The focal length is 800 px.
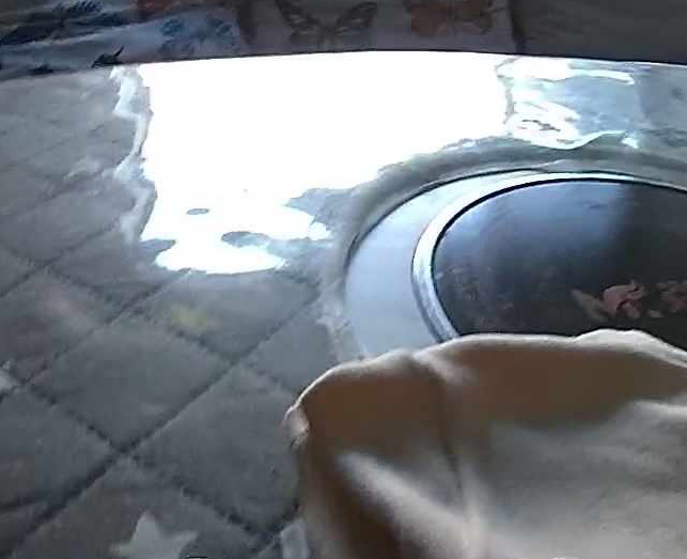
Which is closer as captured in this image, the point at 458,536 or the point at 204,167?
the point at 458,536

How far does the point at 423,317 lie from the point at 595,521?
0.431 feet

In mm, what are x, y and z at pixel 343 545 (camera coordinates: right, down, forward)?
(0, 62, 180)

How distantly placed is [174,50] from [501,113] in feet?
3.920

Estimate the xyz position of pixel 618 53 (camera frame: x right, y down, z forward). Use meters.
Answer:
(0.660, -0.568, 1.824)

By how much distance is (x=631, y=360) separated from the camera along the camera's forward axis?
22.6 centimetres

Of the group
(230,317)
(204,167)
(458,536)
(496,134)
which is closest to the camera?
(458,536)

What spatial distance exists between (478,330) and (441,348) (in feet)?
0.266

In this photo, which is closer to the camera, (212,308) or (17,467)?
(17,467)

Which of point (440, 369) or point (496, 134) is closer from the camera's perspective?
point (440, 369)

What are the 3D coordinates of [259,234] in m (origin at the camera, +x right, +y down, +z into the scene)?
(-0.037, -0.020, 0.349)

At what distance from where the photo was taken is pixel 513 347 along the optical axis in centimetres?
22.2

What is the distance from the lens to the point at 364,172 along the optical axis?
409 millimetres

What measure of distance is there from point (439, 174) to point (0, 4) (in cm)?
151.2

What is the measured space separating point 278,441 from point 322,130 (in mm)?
259

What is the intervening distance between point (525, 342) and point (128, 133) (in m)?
0.311

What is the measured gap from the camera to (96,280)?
12.38 inches

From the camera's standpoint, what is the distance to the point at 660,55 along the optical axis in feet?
5.990

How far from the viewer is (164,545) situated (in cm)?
20.2

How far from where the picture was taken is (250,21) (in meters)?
1.714

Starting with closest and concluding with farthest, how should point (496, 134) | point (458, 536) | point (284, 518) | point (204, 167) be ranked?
point (458, 536) → point (284, 518) → point (204, 167) → point (496, 134)

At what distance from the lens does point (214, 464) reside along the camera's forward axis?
229mm

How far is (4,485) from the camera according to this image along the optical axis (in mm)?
217
